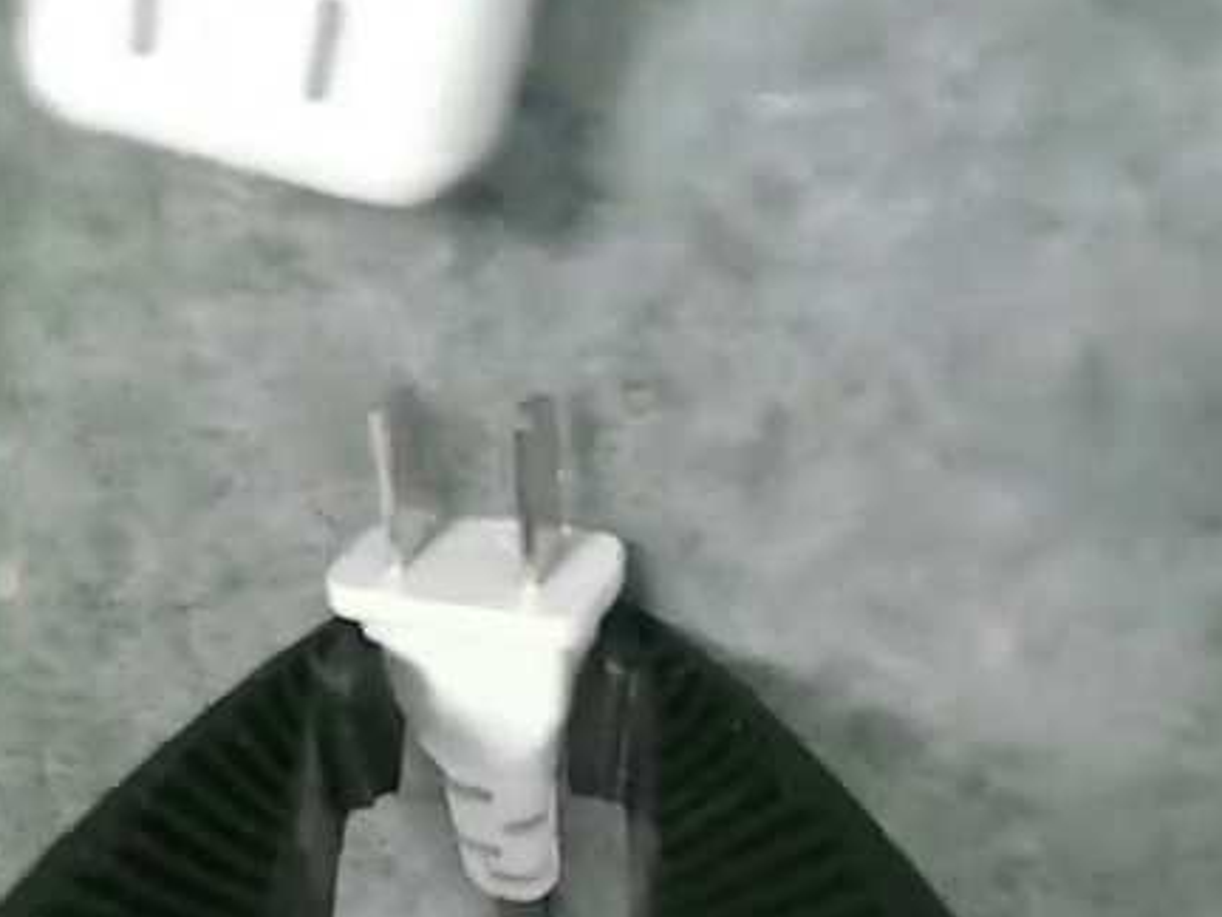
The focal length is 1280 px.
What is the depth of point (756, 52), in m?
0.110
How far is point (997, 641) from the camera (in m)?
0.131
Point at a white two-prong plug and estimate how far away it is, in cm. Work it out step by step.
Position in the image: (485, 609)
Edge pixels: (330, 605), (582, 661)
Span in the image = sqrt((582 - 330)^2 + (661 - 605)^2) = 258 px
True span ≈ 2.4 cm
Depth = focal length * true span / span in the image = 1280 * 2.4 / 258 = 11.9 cm
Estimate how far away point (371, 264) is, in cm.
12.5
